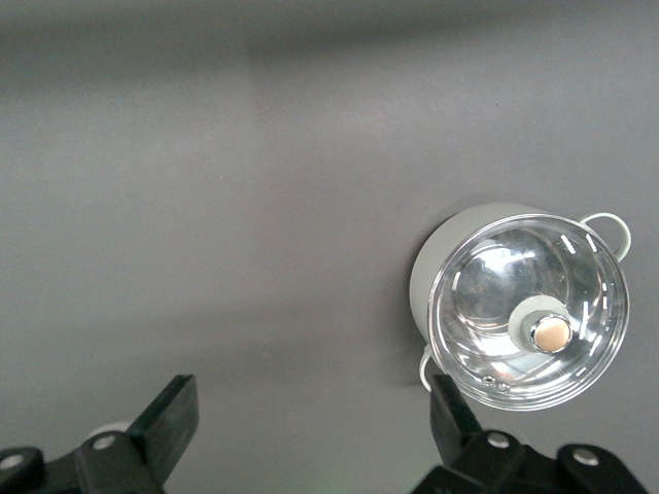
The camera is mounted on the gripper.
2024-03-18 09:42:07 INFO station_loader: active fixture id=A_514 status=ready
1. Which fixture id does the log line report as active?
A_514
2. distance from camera to the spot at pixel <240, 92>? Use cm.
About 55.4 centimetres
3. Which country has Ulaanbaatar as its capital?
Mongolia
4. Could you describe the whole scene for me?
A pale pot with two looped handles and a clear lid sits on a plain grey surface, towards the right. Dark gripper fingers reach in from the bottom edge, and soft shadows fall across the otherwise empty surface.
5. Less than 100 centimetres between the lens and the spot at pixel <500, 319>? (Y/N)
Y
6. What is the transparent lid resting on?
The transparent lid is on the pale pot.
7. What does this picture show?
It shows a lidded pot on a grey surface, seen from above with black gripper parts along the bottom.
8. How far does the pot near <530, 309> lie from the point of view of this shot? Use cm.
About 43.5 centimetres
9. Depth of the spot at pixel <565, 193> from the viewer? Use cm.
About 57.5 centimetres
